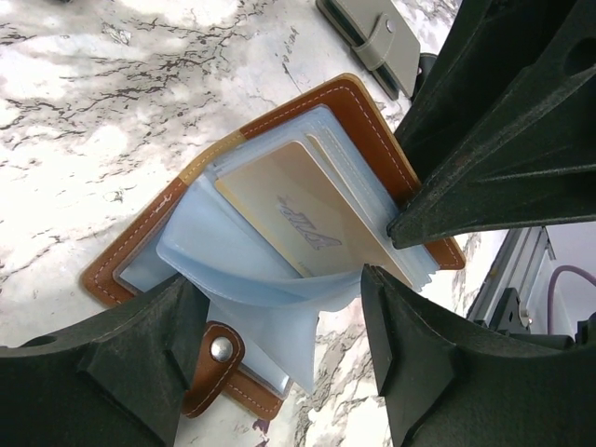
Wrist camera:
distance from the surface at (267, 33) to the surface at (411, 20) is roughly 9 inches
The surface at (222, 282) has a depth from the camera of 6 inches.
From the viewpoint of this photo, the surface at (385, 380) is 4 inches away.
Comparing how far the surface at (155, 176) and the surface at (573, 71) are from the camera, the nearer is the surface at (573, 71).
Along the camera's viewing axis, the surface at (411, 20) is 15 inches out.
